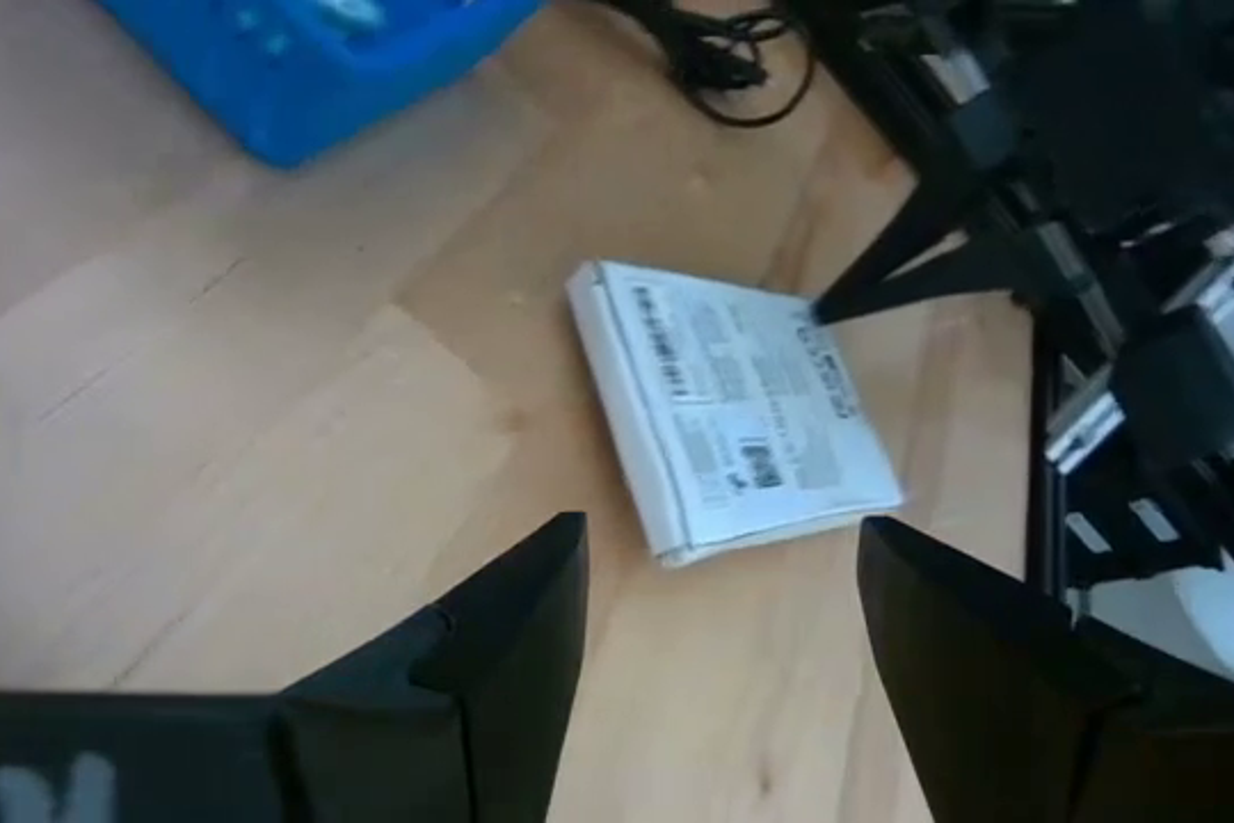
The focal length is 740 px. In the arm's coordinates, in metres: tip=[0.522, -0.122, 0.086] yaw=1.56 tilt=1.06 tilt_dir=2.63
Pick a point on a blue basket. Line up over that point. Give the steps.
Blue basket: pixel (295, 76)
Where the gripper would land: (442, 647)
Gap right in the picture ≈ -0.067 m
Gap up in the picture ≈ 0.095 m
Picture right, in the arm's axes = (cos(yaw), sin(yaw)) = (cos(1.56), sin(1.56)) = (0.011, 1.000)
Picture up, in the arm's axes = (-sin(yaw), cos(yaw)) = (-1.000, 0.011)
Move = gap right × picture right + gap up × picture up = -0.067 × (0.011, 1.000) + 0.095 × (-1.000, 0.011) = (-0.096, -0.066) m
Goal = tip + move = (0.522, -0.122) + (-0.096, -0.066) = (0.426, -0.188) m
Distance to move = √((-0.096)² + (-0.066)²) = 0.116 m
Lined up before moving (within 0.02 m)? 0.116 ≥ 0.02, so no
